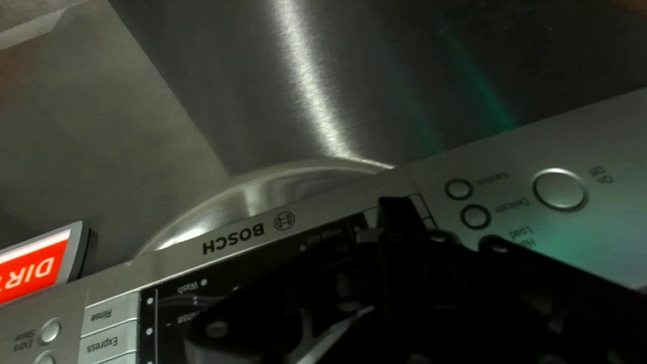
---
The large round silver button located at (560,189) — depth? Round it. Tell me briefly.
Roughly 17 cm from the viewpoint.
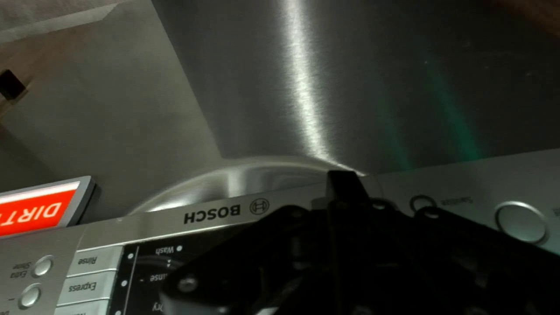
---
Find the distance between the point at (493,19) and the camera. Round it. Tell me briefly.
Maybe 34 cm.
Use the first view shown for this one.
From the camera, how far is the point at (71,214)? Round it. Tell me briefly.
Estimated at 27 cm.
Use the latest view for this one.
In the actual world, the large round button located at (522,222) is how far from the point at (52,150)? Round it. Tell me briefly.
Somewhere around 37 cm.
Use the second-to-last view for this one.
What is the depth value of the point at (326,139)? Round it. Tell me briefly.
It's about 25 cm away.
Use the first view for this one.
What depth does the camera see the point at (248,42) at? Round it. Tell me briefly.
Estimated at 39 cm.
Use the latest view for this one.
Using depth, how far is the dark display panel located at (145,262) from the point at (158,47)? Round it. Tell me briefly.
Looks like 38 cm.
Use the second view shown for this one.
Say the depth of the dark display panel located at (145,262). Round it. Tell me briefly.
Around 17 cm.
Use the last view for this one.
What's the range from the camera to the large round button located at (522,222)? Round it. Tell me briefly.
I'd estimate 16 cm.
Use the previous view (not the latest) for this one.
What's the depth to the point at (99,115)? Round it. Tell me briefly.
About 36 cm.
